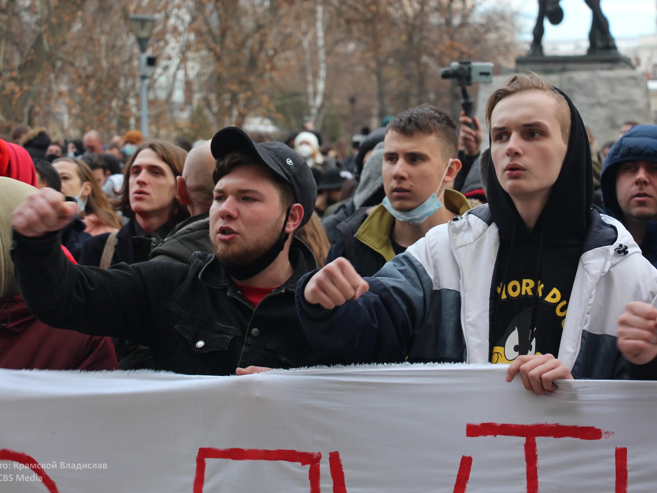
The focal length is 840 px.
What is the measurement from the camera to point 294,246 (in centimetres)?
302

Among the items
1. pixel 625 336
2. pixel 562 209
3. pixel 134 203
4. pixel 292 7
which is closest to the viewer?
pixel 625 336

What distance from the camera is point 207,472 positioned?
244 centimetres

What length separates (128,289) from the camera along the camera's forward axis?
103 inches

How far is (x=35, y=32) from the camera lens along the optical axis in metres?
20.3

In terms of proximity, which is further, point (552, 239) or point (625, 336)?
point (552, 239)

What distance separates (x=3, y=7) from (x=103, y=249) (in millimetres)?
15859

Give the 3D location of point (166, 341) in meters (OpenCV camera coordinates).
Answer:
(-0.52, 0.31, 2.70)

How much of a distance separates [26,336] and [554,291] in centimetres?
168

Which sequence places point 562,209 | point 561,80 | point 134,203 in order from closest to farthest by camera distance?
point 562,209, point 134,203, point 561,80

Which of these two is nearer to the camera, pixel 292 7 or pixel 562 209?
pixel 562 209

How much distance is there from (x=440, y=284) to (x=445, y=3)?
26765 mm

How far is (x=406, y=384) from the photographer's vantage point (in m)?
2.41

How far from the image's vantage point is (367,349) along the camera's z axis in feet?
8.09

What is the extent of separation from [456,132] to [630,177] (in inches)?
37.9

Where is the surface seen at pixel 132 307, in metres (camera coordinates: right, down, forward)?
(-0.61, 0.19, 2.63)

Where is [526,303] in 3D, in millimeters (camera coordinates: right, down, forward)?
(599, 171, 2521)

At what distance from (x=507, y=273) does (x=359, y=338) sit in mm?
525

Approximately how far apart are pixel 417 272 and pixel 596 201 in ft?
8.68

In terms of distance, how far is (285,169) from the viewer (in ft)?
9.44

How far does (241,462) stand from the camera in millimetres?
2427

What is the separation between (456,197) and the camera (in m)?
4.27
